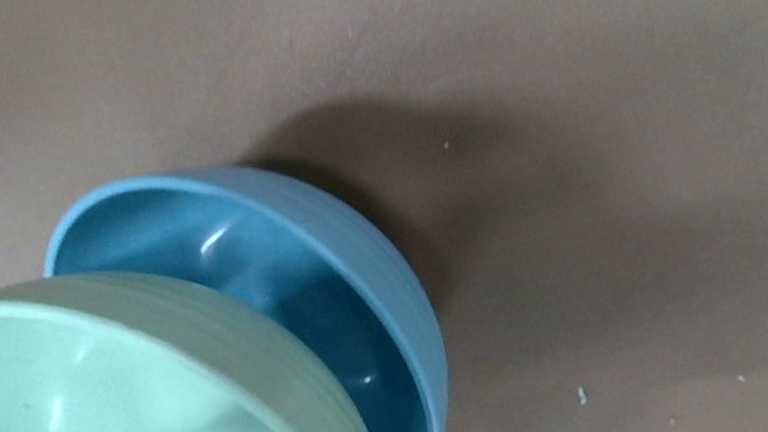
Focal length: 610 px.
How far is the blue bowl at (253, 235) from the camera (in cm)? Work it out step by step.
Real size ~ 12.3 cm
Edge pixels: (110, 185), (445, 398)
Size in the image = sqrt((445 - 110)**2 + (398 - 185)**2) = 397 px
Distance from the camera = focal length * real size / size in the image = 610 * 12.3 / 397 = 18.9 cm
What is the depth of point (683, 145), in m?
0.163
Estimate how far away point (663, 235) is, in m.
0.177
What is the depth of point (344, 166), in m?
0.201
